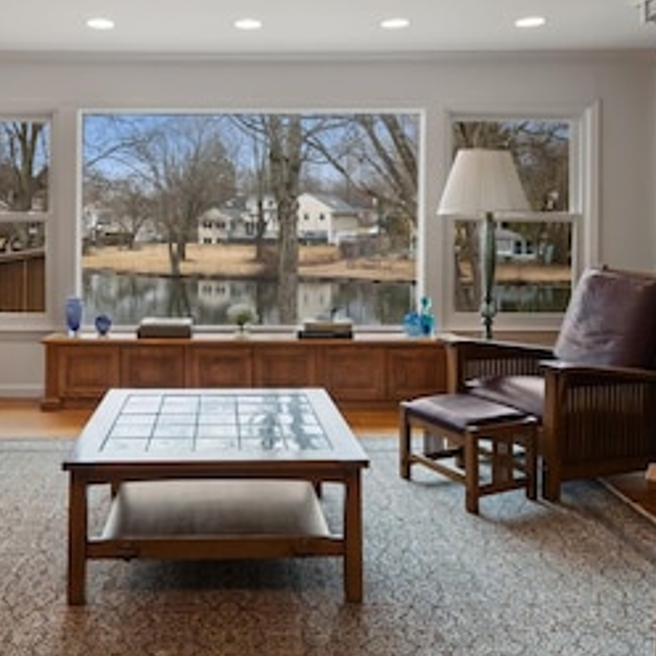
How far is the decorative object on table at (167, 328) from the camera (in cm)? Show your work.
Edges: (136, 329), (193, 328)
Physical span ≈ 37.0 cm
Span in the image = √((193 − 136)² + (329 − 328)²) = 57 px
Focal length ≈ 780 px
Distance = focal length × physical span ÷ span in the image = 780 × 37.0 ÷ 57 = 506.3 cm
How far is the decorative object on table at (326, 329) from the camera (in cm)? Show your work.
Edges: (298, 329), (354, 329)
Physical span ≈ 36.9 cm
Span in the image = 354 − 298 = 56 px
Distance = focal length × physical span ÷ span in the image = 780 × 36.9 ÷ 56 = 514.0 cm
